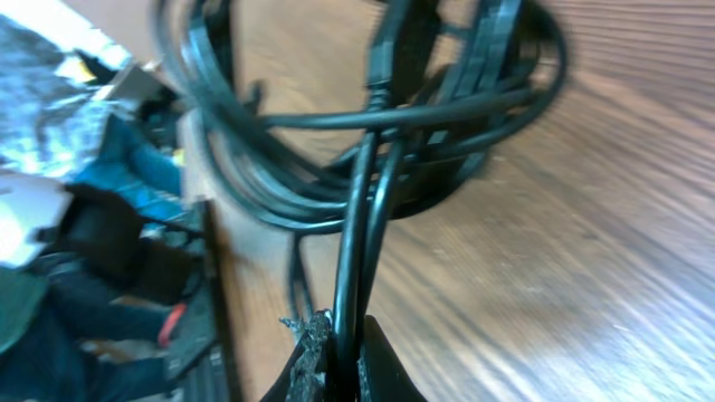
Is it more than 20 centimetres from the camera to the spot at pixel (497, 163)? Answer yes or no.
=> yes
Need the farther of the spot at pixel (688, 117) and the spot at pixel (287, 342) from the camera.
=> the spot at pixel (287, 342)
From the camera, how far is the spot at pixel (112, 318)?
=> 98.4 centimetres
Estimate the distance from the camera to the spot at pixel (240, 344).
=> 33.6 centimetres
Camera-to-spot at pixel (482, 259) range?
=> 23.4 centimetres
